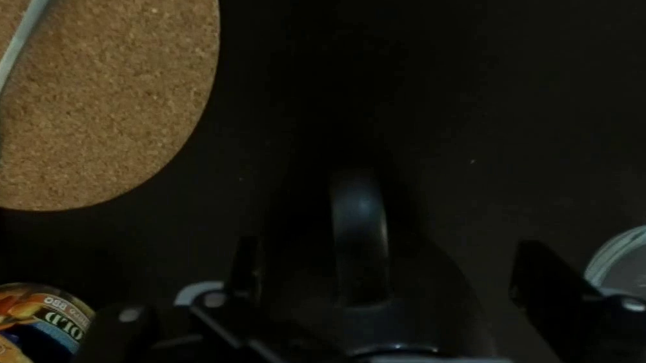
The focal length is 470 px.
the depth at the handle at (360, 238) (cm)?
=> about 15.6 centimeters
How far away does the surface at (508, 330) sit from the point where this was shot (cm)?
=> about 28.7 centimeters
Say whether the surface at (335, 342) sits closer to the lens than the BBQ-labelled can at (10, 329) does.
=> yes
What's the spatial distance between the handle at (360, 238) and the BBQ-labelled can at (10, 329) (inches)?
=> about 7.0 inches
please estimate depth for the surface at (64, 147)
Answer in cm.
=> about 21.4 centimeters
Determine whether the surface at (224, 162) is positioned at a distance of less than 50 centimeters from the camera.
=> yes
